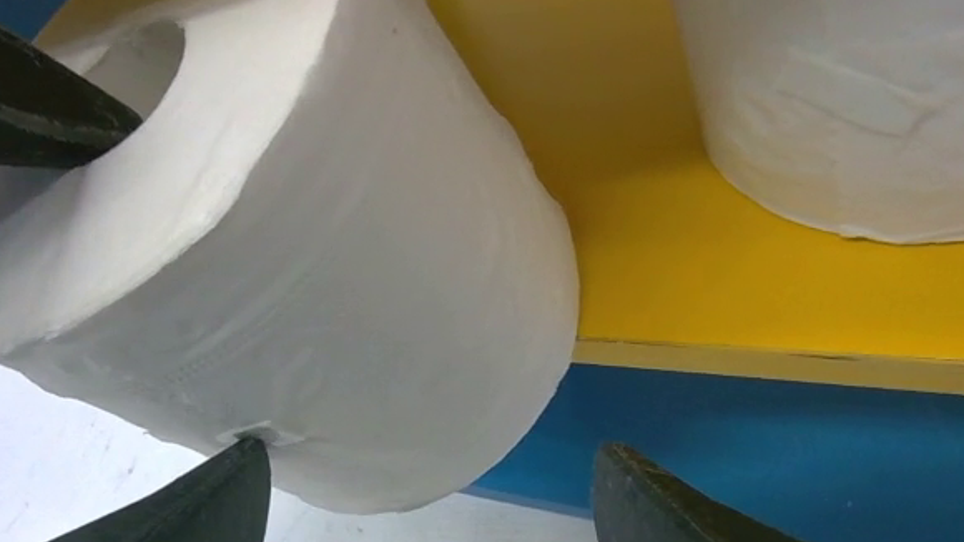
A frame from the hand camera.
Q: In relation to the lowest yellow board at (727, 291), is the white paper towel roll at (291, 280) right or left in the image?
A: Left
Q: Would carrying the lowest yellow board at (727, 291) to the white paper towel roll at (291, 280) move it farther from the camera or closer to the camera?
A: Closer
